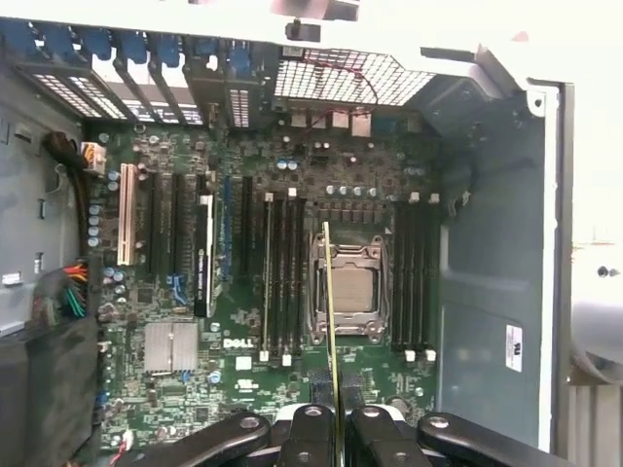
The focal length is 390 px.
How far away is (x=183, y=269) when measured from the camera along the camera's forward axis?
340 millimetres

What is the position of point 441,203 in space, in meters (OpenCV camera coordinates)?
(0.130, -0.035, 0.380)

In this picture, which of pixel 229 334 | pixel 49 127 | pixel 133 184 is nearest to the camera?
pixel 49 127

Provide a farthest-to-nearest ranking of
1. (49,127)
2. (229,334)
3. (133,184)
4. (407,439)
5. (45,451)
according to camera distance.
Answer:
(229,334) → (133,184) → (49,127) → (45,451) → (407,439)

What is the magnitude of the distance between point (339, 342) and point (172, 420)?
164mm

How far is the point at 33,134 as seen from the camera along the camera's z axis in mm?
260

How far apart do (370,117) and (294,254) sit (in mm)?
140

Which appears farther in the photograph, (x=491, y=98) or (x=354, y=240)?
(x=354, y=240)

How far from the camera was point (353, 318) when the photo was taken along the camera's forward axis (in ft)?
1.177

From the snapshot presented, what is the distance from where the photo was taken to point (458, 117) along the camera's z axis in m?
0.295

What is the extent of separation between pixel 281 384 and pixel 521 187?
0.849ft

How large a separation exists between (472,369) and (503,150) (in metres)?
0.179

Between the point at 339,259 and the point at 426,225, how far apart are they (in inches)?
3.74

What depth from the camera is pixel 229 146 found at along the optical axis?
1.153 feet

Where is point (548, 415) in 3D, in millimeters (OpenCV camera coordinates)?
(144, 106, 229)

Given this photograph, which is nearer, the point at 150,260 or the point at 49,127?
the point at 49,127

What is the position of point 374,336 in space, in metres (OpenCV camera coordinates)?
(0.061, 0.092, 0.366)

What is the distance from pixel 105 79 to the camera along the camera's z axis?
0.816 feet

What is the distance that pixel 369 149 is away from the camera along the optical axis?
0.369 metres

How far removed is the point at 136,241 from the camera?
337mm

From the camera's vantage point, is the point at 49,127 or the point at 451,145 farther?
the point at 451,145

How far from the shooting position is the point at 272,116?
34.9 cm

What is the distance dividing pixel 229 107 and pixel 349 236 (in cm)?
15.8
